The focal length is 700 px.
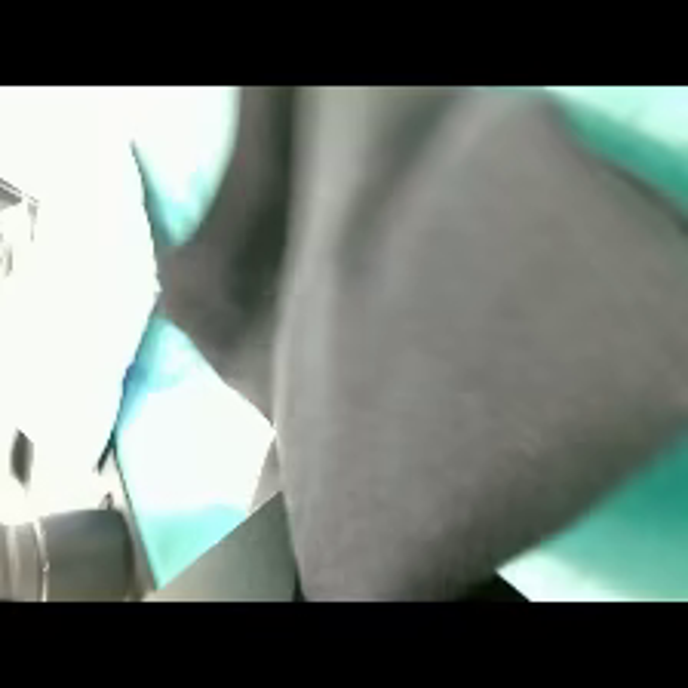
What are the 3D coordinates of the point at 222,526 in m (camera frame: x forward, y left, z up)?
(0.471, 0.051, -0.097)

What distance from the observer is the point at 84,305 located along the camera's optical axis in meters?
0.66

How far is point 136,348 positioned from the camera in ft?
1.92

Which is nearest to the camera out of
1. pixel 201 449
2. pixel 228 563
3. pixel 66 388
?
pixel 228 563

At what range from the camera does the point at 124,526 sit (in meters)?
0.61

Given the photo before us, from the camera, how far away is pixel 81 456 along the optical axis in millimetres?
699

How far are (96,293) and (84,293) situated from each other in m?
0.03

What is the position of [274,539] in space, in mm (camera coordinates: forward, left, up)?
(124, 4, -28)

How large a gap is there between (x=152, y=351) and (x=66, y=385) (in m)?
0.18

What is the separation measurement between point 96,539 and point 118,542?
0.72 inches

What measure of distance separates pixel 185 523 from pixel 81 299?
261 millimetres

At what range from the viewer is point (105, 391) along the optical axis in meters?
0.63

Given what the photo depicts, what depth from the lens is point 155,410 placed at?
56.8 cm

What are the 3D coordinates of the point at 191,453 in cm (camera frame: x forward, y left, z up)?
(51.0, 7.7, -5.1)

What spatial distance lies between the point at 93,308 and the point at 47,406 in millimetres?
169

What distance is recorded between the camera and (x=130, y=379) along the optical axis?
60.7 cm

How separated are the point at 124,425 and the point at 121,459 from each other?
3.1cm

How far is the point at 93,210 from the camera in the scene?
63.9cm

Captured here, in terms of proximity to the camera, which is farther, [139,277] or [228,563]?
[139,277]

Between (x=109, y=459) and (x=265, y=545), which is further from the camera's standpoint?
(x=109, y=459)

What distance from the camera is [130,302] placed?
22.67 inches

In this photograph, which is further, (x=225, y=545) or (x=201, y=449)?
(x=201, y=449)

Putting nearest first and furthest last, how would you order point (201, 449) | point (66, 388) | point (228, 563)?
1. point (228, 563)
2. point (201, 449)
3. point (66, 388)
